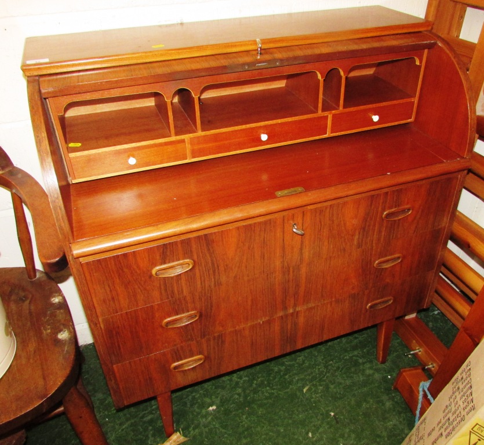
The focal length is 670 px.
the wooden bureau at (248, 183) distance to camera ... 144 cm.
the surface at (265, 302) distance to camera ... 155 cm.
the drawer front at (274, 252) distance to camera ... 147 cm.
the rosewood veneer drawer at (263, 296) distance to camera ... 153 cm.
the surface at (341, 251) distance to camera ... 154 cm.
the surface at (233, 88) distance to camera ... 162 cm.
